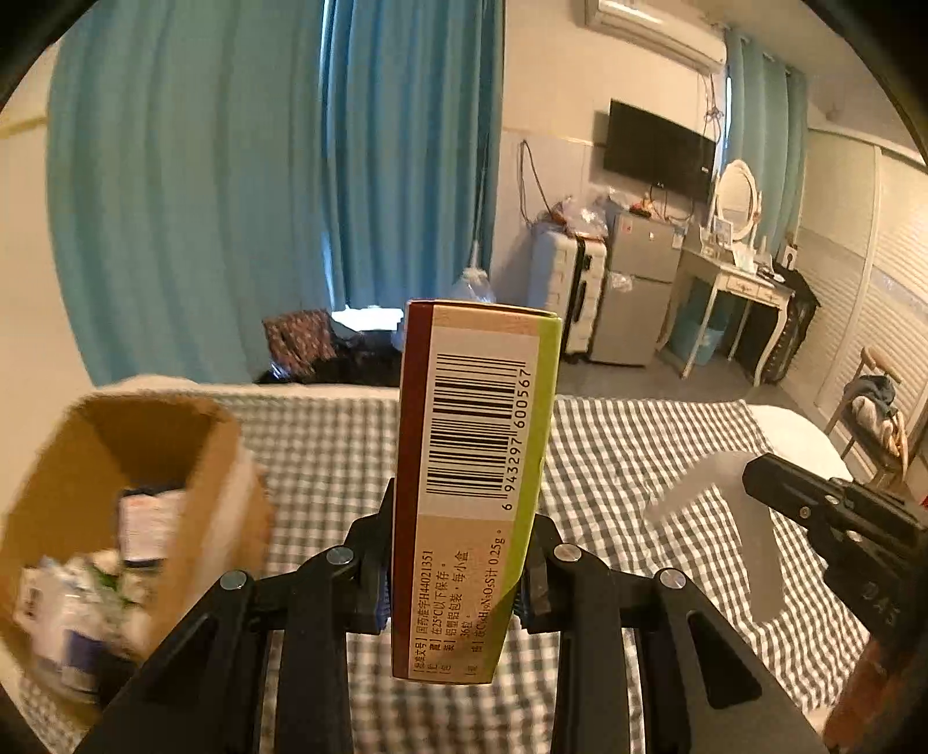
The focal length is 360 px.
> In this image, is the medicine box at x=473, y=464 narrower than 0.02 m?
no
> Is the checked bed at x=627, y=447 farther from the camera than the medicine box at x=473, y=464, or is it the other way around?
the checked bed
